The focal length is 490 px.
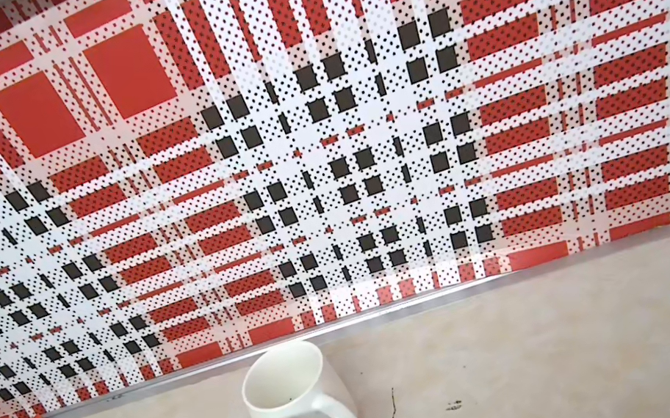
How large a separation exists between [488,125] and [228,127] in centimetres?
28.1

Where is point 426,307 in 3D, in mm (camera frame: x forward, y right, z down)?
(600, 112, 116)

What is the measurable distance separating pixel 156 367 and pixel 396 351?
378mm

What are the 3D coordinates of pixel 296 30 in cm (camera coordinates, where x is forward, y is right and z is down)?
(50.6, -3.8, -16.1)

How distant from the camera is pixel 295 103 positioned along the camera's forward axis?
1.771 ft

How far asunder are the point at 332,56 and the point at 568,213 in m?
0.32

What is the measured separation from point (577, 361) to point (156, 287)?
0.50 meters

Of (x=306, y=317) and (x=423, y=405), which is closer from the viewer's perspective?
(x=423, y=405)

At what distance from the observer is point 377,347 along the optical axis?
21.62 inches

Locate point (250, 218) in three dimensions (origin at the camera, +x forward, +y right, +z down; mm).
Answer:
(602, -103, 13)

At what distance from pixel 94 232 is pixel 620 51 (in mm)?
608

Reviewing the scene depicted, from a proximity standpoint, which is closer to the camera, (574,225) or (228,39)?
(228,39)

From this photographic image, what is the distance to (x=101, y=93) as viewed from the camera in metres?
0.53

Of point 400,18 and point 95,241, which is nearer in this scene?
point 400,18

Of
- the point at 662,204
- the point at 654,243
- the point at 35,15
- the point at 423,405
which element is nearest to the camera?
the point at 423,405

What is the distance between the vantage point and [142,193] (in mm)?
582

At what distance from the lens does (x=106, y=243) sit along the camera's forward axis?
24.00 inches

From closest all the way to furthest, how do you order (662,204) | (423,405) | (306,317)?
(423,405) → (662,204) → (306,317)

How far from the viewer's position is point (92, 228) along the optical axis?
0.60 metres

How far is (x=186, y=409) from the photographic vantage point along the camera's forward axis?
0.58 meters

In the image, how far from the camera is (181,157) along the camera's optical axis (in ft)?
1.84

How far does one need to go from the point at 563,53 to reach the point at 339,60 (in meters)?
0.22

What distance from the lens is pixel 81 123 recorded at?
0.54 meters
